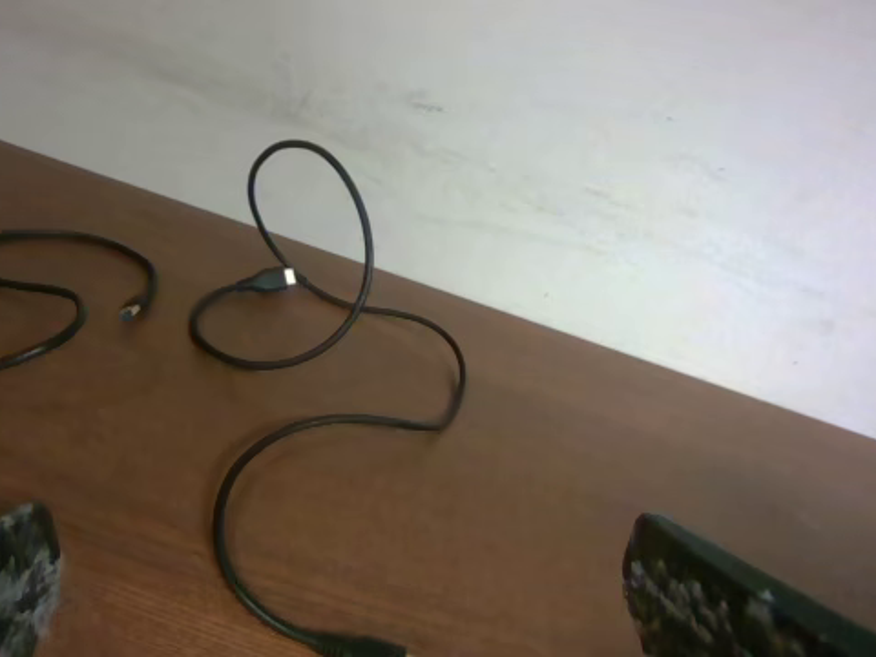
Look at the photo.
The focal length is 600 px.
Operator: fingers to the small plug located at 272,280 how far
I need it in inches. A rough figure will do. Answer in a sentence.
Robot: That's about 17 inches.
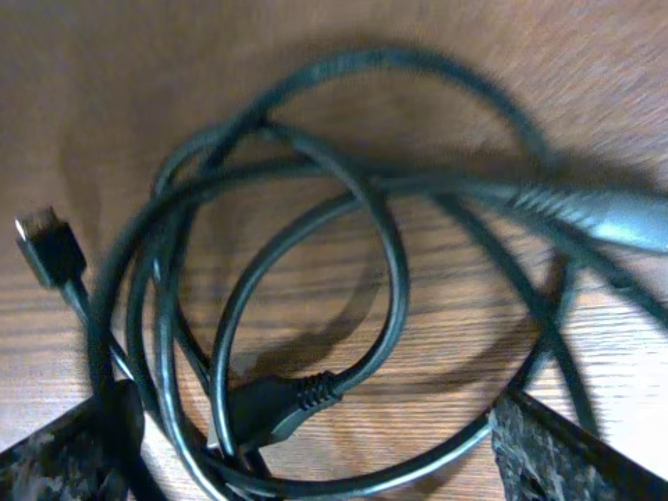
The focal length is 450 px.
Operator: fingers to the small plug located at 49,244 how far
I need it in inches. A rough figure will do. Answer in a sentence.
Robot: That's about 4 inches.
